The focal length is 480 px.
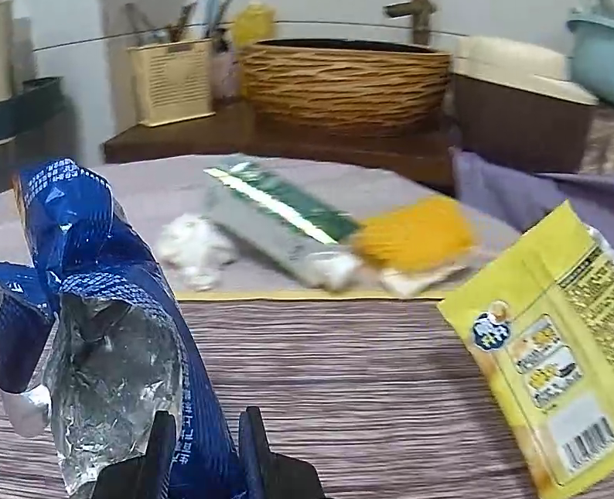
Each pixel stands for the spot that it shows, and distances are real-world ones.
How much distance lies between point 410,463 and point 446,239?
0.195 m

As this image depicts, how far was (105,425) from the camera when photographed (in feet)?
0.373

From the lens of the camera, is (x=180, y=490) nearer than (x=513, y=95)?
Yes

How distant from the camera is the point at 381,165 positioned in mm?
692

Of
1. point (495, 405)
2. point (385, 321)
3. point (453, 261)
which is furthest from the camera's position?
point (453, 261)

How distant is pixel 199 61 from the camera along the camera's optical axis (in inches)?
32.96

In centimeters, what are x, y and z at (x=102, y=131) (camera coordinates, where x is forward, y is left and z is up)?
(81.0, 37.0, 22.8)

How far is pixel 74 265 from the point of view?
0.399ft

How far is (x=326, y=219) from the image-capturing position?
35.4 cm

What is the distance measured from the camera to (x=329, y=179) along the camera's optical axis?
0.563 metres

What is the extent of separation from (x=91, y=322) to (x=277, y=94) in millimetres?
682

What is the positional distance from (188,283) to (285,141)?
1.401 ft

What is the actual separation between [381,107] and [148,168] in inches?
14.24

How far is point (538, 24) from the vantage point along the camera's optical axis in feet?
3.102

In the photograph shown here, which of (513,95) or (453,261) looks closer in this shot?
(453,261)

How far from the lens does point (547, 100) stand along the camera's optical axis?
1.919ft

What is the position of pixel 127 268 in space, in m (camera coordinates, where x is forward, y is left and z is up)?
(0.129, 0.051, -0.005)

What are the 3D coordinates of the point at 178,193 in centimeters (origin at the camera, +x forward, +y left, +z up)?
(51.0, 14.0, 6.3)

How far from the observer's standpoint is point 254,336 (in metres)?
0.310

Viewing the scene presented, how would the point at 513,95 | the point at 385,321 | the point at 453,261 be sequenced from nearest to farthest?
the point at 385,321
the point at 453,261
the point at 513,95

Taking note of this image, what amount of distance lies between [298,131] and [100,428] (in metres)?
0.710

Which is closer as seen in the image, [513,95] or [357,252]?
[357,252]
